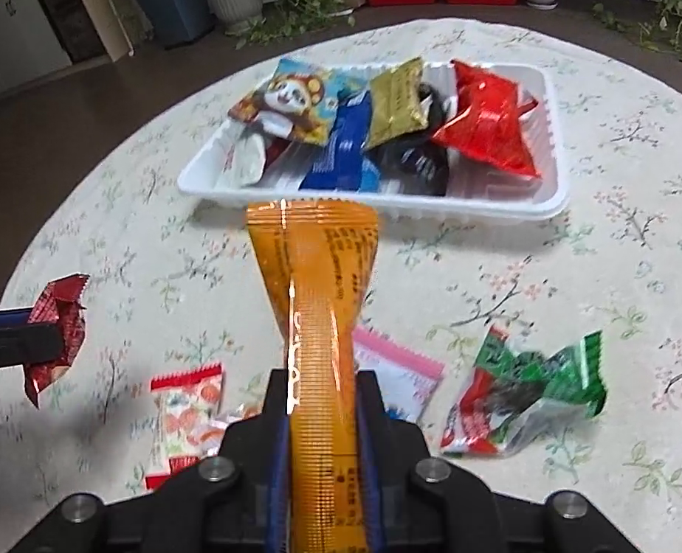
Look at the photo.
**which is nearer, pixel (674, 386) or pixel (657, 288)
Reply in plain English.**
Pixel (674, 386) is in front.

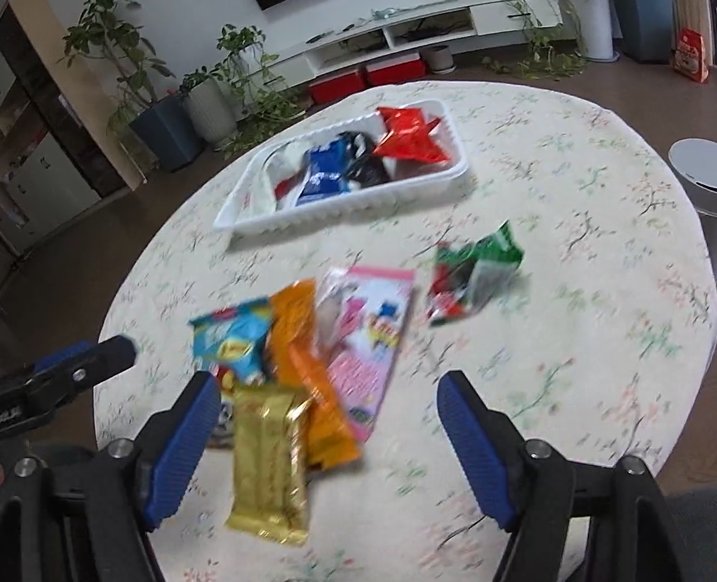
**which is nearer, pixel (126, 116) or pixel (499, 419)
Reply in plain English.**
Pixel (499, 419) is in front.

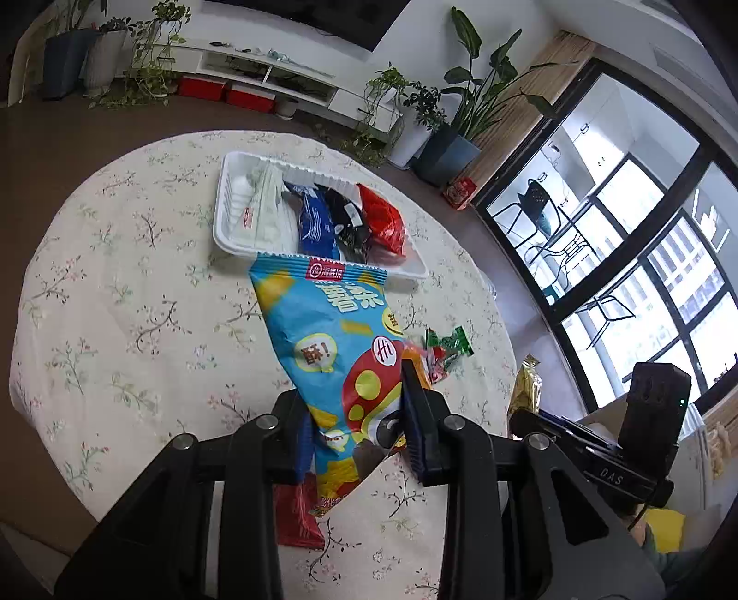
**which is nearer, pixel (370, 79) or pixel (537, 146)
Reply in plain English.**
Pixel (370, 79) is in front.

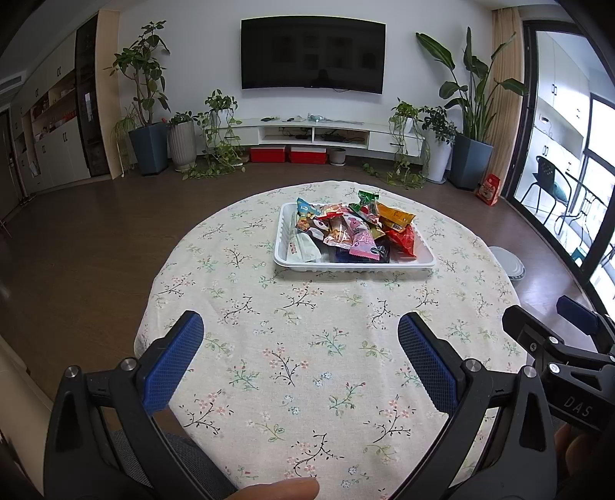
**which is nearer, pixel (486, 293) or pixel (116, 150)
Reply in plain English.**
Pixel (486, 293) is in front.

